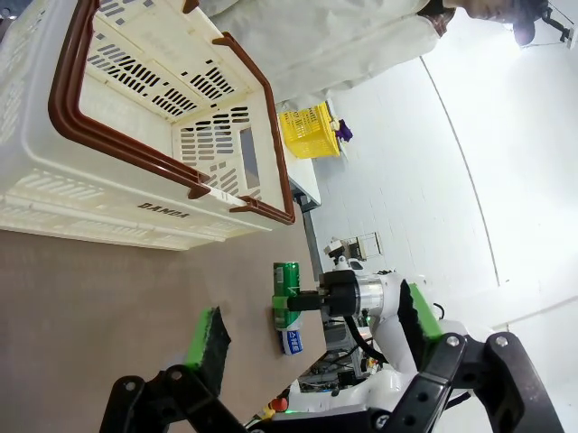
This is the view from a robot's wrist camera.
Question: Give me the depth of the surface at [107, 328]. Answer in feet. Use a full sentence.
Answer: The surface at [107, 328] appears at a camera distance of 1.1 ft.

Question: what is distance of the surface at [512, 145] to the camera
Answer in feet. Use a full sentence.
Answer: Along the camera's viewing axis, the surface at [512, 145] is 13.3 ft out.

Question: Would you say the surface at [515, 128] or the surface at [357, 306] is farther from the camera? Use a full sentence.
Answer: Given the surface at [515, 128] and the surface at [357, 306], the farther one from the lens is the surface at [515, 128].

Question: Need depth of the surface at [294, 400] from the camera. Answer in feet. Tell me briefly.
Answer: The camera depth at the surface at [294, 400] is 3.3 ft.

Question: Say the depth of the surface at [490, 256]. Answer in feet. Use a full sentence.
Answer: The distance between the lens and the surface at [490, 256] is 13.3 ft.

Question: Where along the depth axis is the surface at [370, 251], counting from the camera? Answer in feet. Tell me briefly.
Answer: The surface at [370, 251] sits 10.5 ft from the camera.

